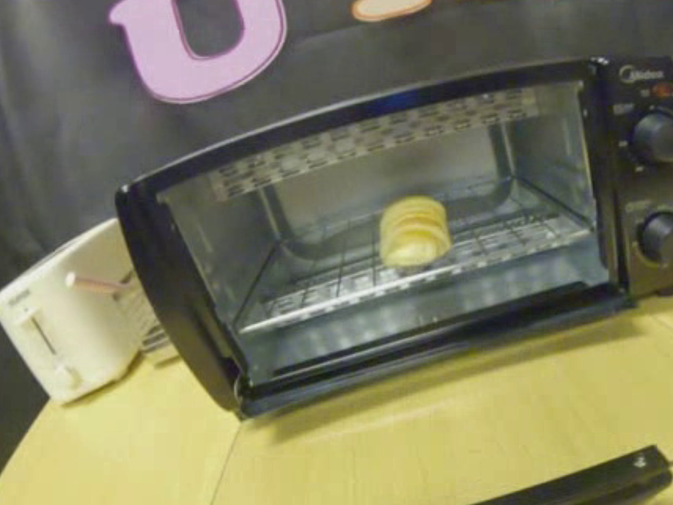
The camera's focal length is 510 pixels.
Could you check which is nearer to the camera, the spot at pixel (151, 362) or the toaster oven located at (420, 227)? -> the toaster oven located at (420, 227)
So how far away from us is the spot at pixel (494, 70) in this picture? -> 26.3 centimeters
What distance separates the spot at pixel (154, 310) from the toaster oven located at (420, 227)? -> 17.8 centimeters
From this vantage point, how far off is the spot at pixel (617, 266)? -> 30.1 centimeters
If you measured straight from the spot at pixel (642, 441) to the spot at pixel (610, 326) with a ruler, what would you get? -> 12.5 centimeters
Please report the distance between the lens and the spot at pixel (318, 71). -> 74.9 centimeters
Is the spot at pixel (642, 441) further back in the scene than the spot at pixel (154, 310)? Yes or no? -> no
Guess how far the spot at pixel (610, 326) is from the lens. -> 31.7 centimeters
